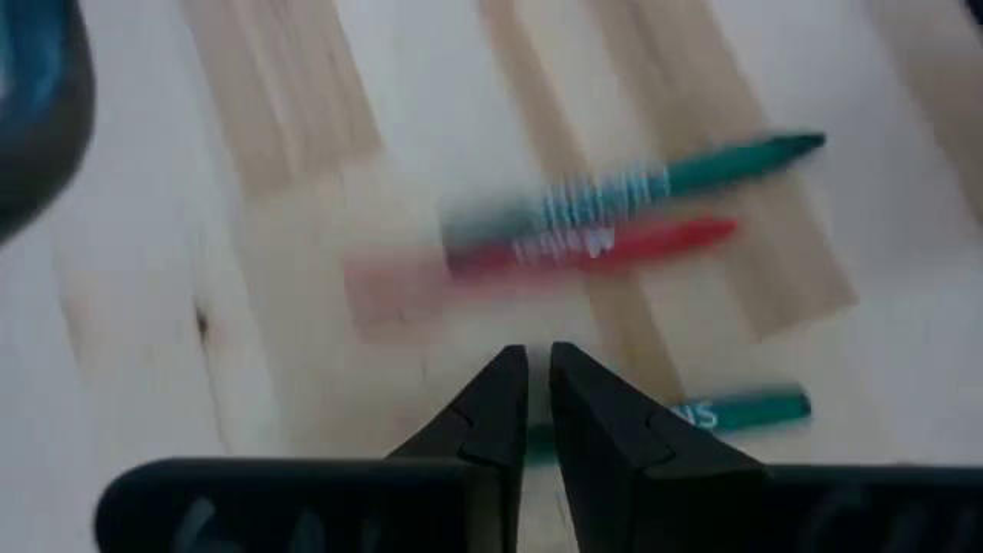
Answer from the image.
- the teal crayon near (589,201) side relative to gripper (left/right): Right.
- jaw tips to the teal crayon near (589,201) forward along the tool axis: 2.1 centimeters.
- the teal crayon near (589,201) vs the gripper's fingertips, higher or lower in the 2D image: Higher.
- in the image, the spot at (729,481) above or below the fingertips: Below.
